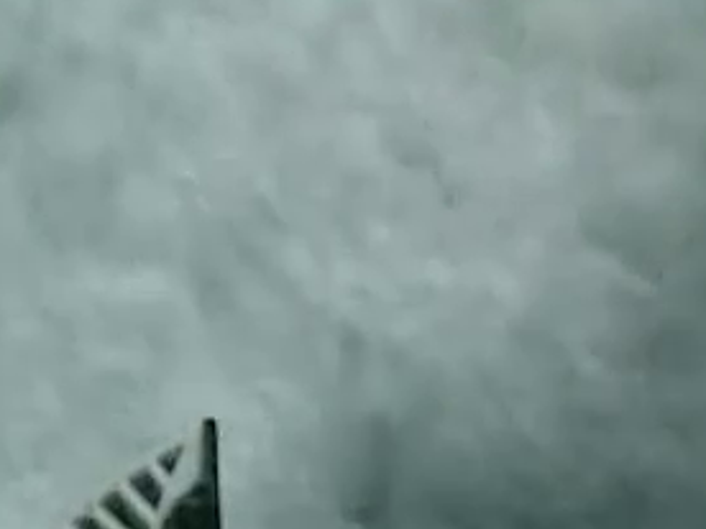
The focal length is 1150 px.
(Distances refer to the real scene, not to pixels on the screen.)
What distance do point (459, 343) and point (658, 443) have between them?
0.100ft

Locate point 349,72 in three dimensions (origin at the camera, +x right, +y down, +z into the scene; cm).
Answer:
(-0.1, -3.0, 17.9)

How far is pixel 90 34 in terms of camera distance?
0.602 feet

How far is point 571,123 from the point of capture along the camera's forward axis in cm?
17.5

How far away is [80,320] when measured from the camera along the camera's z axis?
6.65 inches

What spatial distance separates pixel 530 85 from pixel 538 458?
57 mm

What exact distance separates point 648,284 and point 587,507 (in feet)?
0.11

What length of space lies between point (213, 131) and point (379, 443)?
5.4cm

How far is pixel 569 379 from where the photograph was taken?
0.16 metres

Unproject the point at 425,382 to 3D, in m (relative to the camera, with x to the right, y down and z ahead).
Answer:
(0.010, 0.017, 0.164)

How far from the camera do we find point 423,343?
166 millimetres

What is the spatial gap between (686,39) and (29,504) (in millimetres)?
119

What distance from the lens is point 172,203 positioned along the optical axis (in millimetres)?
174

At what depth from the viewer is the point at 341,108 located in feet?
0.58

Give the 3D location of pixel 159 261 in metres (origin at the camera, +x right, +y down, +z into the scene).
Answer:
(-0.029, 0.000, 0.171)

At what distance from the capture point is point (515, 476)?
0.16m

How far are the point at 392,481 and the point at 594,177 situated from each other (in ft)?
0.18

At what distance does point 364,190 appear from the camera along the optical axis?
0.569 ft
